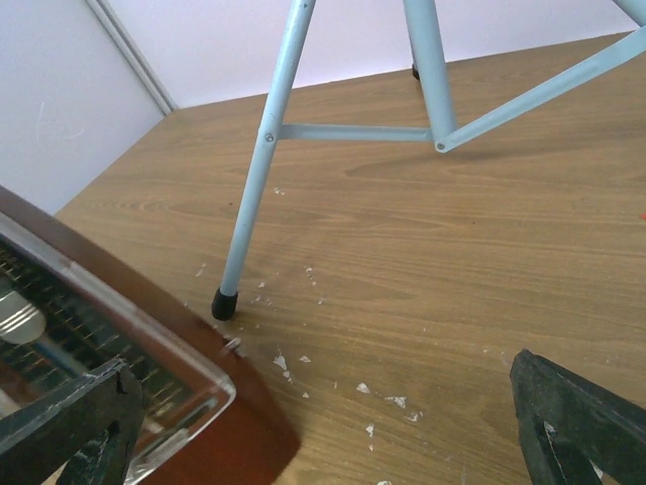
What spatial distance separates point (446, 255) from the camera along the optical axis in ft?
0.965

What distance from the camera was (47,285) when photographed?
0.150m

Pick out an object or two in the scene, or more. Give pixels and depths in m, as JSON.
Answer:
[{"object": "metronome", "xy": [152, 345], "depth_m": 0.164}]

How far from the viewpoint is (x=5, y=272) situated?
145 mm

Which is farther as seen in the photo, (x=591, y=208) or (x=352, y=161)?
(x=352, y=161)

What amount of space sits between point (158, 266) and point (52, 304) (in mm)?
290

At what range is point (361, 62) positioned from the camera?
23.49 inches

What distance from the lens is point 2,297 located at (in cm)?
14.2

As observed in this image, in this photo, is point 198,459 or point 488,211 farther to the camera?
point 488,211

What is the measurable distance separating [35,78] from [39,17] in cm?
10.3

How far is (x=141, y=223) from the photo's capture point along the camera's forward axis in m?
0.518

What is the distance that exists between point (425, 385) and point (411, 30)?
0.745 ft

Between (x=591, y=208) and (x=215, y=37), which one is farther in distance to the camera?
(x=215, y=37)

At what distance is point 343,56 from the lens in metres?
0.602

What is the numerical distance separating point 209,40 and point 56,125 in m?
0.315

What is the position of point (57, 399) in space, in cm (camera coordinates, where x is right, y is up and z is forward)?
(-4.8, -2.8, 7.1)

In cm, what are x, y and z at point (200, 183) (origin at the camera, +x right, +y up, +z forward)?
(-16.9, 8.3, 53.7)

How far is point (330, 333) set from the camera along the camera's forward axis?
284 millimetres
